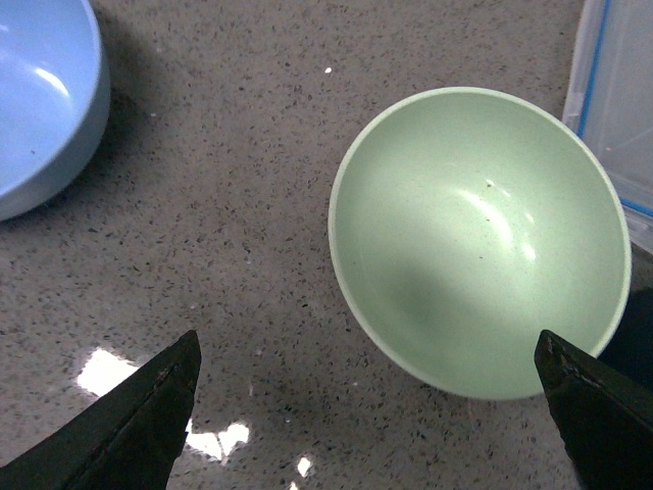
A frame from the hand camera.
Q1. Please compute the straight-line distance between the green bowl @ (x=480, y=240) and the spot at pixel (x=333, y=97). [centimetres] A rough figure will do. Leave out the unit.
A1. 11

Q2. How far apart are the spot at pixel (x=392, y=63) and the spot at pixel (x=288, y=357) in real space, point to point? [centimetres] A rough figure will do. Leave out the unit.
A2. 18

Q3. Figure out whether the spot at pixel (x=166, y=386) or the green bowl @ (x=480, y=240) is nearer the camera.
A3. spot at pixel (x=166, y=386)

Q4. Checking: how far is the spot at pixel (x=64, y=236) from my camera right now? [centimetres] A rough figure will do. Leave out the unit.
A4. 19

Q5. The spot at pixel (x=288, y=357) or the spot at pixel (x=392, y=63): which one is farther away from the camera?
A5. spot at pixel (x=392, y=63)

Q6. How far does the camera sit from the spot at pixel (x=256, y=310)? [centimetres] A rough figure will do. Leave out the unit.
A6. 20

